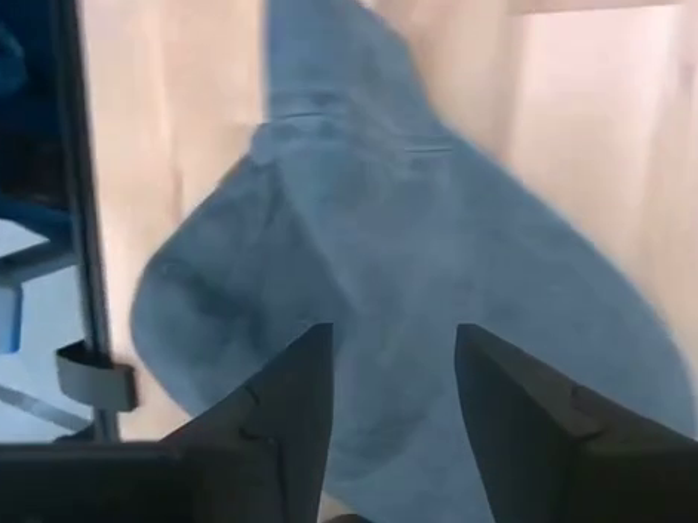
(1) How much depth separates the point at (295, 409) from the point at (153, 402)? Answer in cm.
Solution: Looks like 20.8 cm.
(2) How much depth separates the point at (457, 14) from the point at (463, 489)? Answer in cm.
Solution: Looks like 3.6 cm.
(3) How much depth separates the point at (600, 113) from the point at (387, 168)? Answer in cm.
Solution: Looks like 3.0 cm.
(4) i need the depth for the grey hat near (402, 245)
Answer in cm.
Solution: The camera is 18.7 cm from the grey hat near (402, 245).
